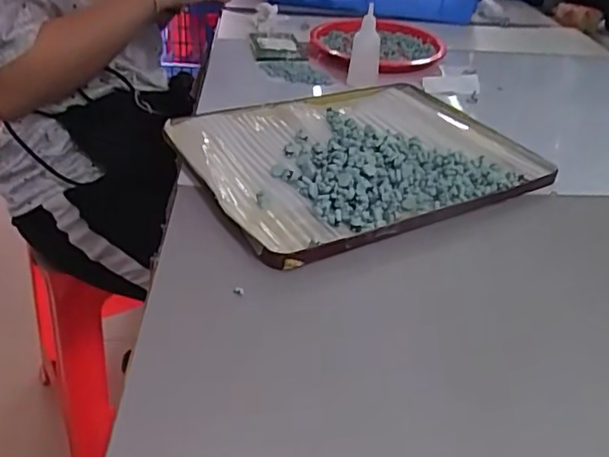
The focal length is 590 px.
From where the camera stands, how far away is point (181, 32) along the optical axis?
2.78m

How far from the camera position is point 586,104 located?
80.5cm

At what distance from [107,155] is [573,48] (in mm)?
711

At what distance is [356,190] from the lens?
47.9 centimetres

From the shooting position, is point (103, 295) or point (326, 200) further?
point (103, 295)

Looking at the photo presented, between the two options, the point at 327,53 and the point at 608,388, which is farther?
the point at 327,53

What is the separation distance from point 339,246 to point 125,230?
48.9 cm

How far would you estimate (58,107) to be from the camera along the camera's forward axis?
31.38 inches

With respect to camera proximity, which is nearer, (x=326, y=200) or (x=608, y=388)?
(x=608, y=388)

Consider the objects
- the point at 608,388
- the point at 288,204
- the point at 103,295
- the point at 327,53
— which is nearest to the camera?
the point at 608,388

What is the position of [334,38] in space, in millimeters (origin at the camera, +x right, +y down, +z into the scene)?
(42, -266, 839)

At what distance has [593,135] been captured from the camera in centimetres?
81.2

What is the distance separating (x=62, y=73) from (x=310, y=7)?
0.46m

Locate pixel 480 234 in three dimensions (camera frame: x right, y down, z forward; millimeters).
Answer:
(137, 5, 456)

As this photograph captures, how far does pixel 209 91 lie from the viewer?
777mm

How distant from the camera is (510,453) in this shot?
0.39 meters

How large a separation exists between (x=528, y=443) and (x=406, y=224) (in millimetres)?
178

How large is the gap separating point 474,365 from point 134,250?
55.0cm

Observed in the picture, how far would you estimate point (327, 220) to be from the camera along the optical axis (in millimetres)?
456

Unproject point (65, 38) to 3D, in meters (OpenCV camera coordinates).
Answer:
(-0.285, -0.226, 0.725)

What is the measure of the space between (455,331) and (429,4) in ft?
2.40

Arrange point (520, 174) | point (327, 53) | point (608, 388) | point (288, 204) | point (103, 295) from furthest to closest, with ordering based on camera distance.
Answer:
point (103, 295), point (327, 53), point (520, 174), point (288, 204), point (608, 388)

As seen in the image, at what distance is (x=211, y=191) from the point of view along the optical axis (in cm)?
48.0
